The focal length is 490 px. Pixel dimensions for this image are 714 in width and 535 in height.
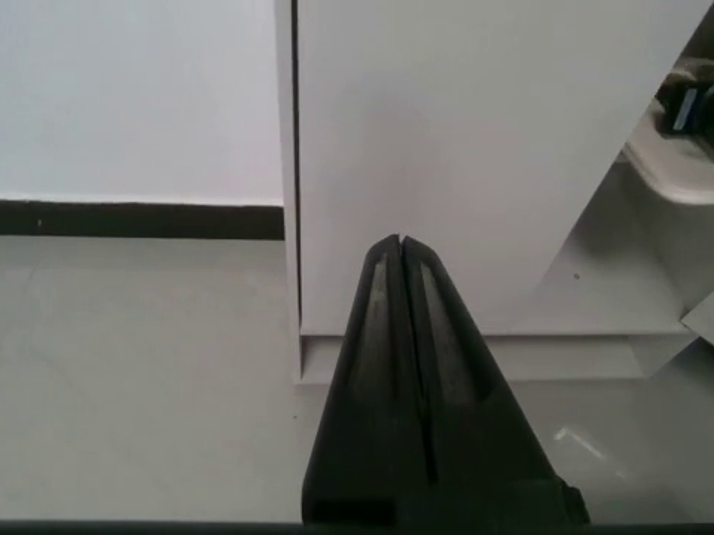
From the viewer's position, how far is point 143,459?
0.505 metres

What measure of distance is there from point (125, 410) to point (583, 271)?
0.541 m

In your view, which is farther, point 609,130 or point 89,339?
point 89,339

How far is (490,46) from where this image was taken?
0.874 ft

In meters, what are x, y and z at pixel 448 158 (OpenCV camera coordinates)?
(0.060, -0.073, 0.322)

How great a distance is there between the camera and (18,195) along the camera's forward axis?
0.613 metres

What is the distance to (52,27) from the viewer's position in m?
0.474

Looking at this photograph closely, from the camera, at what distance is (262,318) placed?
61.7cm

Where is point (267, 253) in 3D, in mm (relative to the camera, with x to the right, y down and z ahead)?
(-127, -20, 673)

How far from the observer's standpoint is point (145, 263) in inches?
25.39

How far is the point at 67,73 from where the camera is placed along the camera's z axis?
0.508 meters

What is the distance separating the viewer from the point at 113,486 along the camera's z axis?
48.7 centimetres

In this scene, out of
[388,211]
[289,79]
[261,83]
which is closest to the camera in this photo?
[289,79]

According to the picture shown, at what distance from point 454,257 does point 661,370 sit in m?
0.432

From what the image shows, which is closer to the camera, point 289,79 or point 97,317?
point 289,79

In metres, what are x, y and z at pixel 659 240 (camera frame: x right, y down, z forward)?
(0.361, -0.033, 0.571)

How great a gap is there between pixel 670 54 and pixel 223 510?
1.739 feet

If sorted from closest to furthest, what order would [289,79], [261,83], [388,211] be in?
1. [289,79]
2. [388,211]
3. [261,83]

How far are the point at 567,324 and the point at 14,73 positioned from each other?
643 millimetres

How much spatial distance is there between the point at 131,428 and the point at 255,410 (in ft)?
0.437

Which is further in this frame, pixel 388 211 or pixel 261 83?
pixel 261 83

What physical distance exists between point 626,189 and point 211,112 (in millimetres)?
521

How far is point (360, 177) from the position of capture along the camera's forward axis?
0.329 meters
